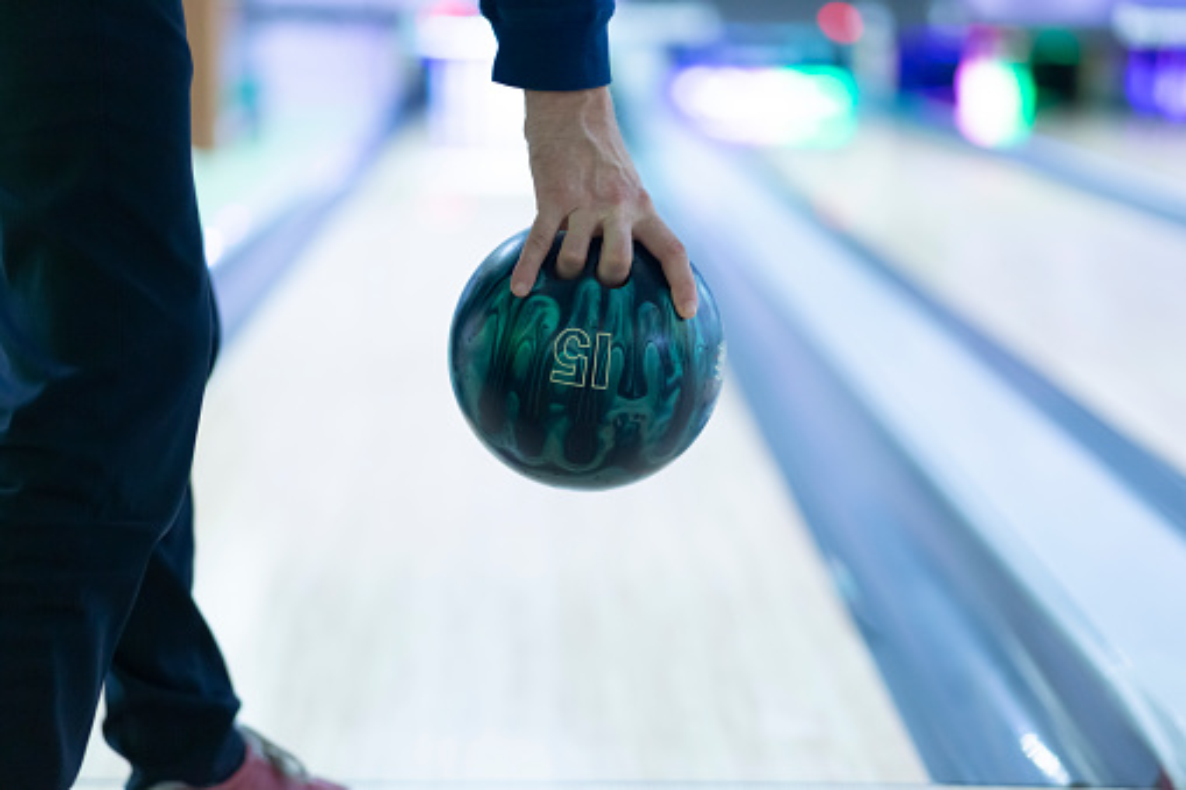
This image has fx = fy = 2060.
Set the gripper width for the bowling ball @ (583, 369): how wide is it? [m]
0.2 m
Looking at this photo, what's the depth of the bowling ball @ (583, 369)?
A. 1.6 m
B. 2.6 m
A.
